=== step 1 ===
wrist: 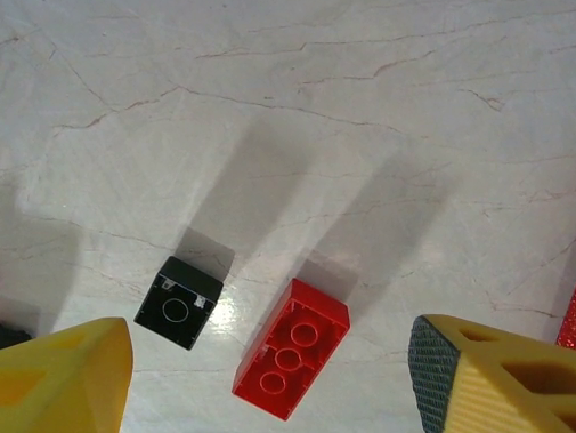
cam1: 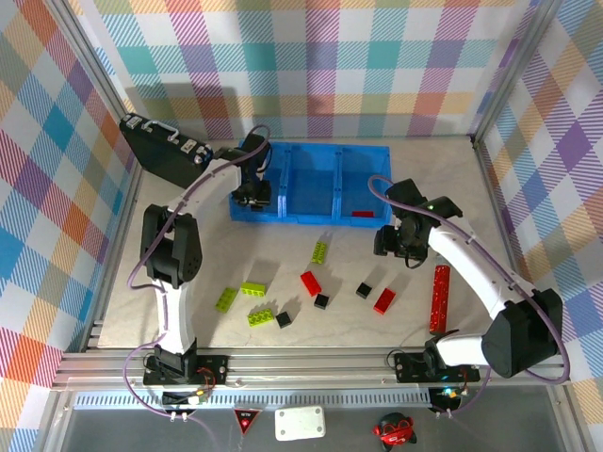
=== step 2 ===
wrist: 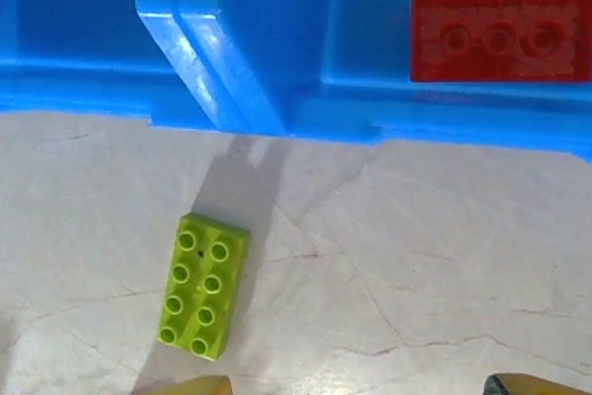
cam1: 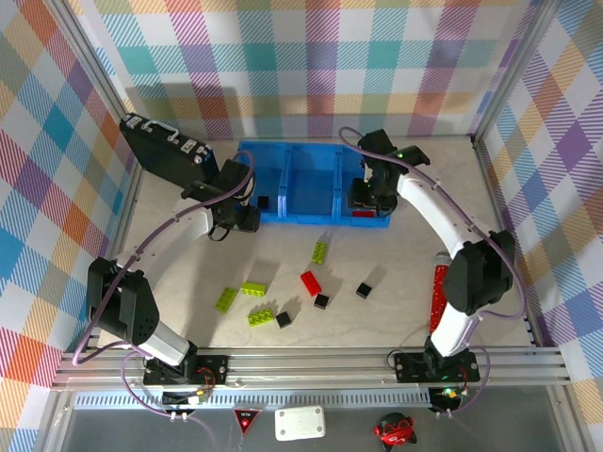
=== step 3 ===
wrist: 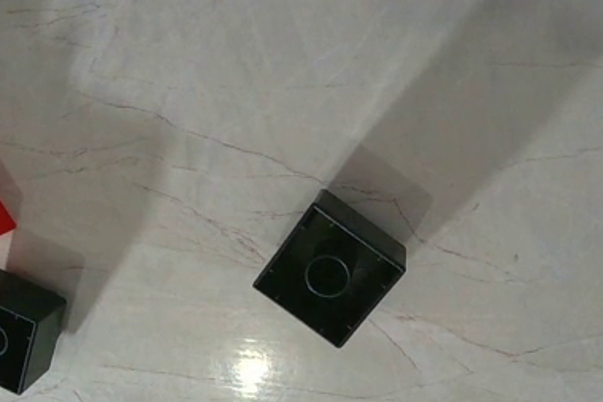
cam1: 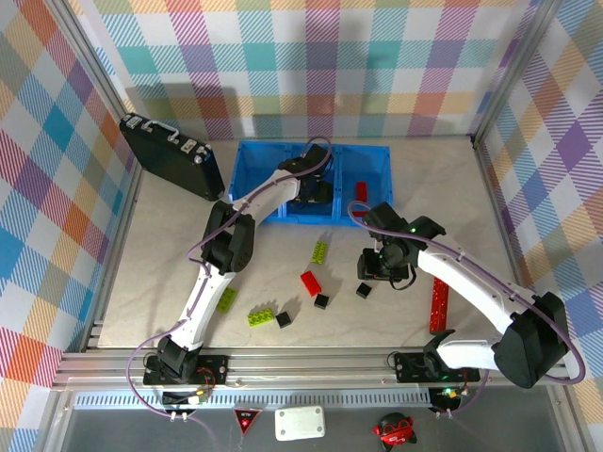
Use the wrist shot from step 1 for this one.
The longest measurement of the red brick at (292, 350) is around 3 inches.
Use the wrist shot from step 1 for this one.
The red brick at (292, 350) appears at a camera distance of 8 inches.
